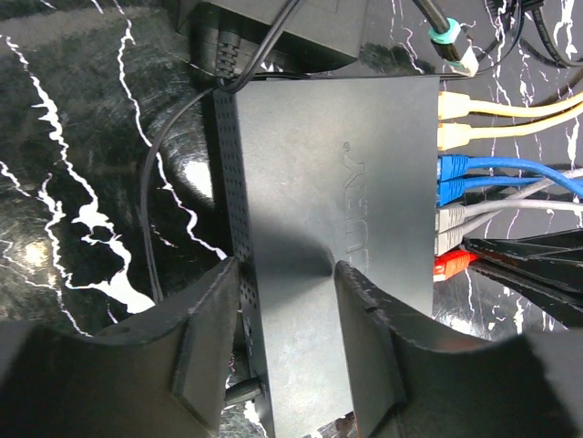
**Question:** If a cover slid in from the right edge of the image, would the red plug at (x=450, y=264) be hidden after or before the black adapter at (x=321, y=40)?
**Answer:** Before.

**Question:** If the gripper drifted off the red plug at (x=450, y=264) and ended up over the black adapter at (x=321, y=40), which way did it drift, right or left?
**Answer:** Left.

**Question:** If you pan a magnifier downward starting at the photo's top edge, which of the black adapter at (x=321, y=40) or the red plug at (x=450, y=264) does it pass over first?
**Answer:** The black adapter.

